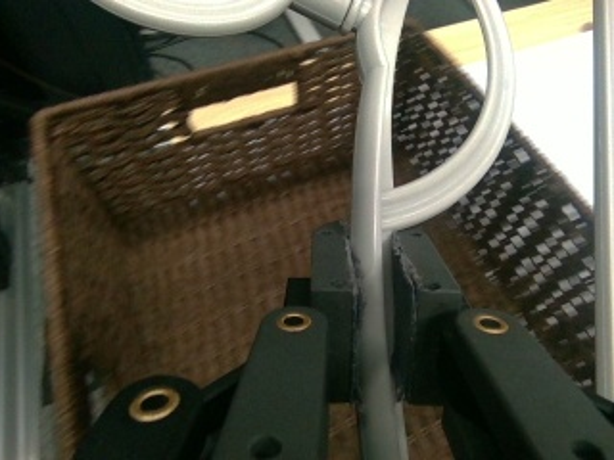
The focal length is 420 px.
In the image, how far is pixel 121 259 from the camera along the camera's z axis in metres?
0.321

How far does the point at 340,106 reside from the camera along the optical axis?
34.6 centimetres

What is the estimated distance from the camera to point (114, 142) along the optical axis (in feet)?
0.962

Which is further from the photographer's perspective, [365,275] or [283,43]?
[283,43]

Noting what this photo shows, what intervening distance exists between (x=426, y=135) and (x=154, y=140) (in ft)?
0.687

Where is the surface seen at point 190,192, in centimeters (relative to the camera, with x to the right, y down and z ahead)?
(-9.9, -3.2, 36.2)

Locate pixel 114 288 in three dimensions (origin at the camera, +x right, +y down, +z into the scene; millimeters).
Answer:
(-127, 39, 282)

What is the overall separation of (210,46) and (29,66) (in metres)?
0.654

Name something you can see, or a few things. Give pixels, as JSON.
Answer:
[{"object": "hanger", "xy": [371, 192]}]

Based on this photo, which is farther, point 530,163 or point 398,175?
point 398,175

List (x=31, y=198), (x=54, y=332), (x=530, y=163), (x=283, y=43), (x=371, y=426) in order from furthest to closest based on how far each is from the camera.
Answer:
(x=283, y=43) > (x=31, y=198) > (x=530, y=163) > (x=54, y=332) > (x=371, y=426)

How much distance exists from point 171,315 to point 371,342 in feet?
0.836

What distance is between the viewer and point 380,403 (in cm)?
8.3

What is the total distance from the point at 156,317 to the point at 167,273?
0.036 metres

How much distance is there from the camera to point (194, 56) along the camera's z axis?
63.17 inches

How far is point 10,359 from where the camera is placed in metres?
0.996

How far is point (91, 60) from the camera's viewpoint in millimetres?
1227

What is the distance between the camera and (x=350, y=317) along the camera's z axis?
0.077 meters
